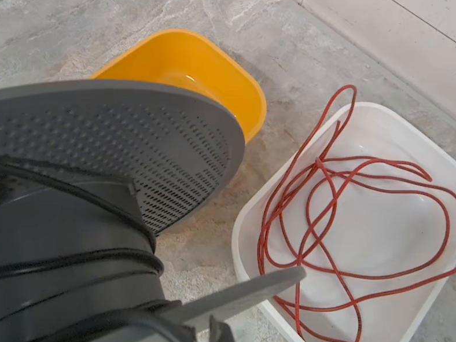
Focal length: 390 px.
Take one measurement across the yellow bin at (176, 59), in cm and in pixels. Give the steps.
True span ≈ 16.2 cm
Edges: (129, 49), (266, 105)
Apparent span = √((266 − 129)² + (105 − 49)²) = 148 px
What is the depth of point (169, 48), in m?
0.47
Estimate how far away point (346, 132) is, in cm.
45.6
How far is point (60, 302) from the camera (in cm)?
13.0
